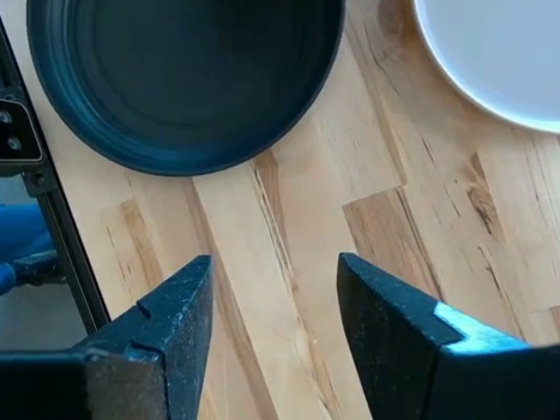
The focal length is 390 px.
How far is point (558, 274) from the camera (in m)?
0.237
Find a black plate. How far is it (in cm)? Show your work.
Pixel: (181, 70)
Endpoints: (42, 81), (323, 81)
Span in pixels = 323 - 42 = 281 px
Real span ≈ 17.6 cm
Depth = focal length * real span / span in pixels = 390 * 17.6 / 281 = 24.4 cm
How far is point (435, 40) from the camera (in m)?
0.232
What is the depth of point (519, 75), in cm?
22.9
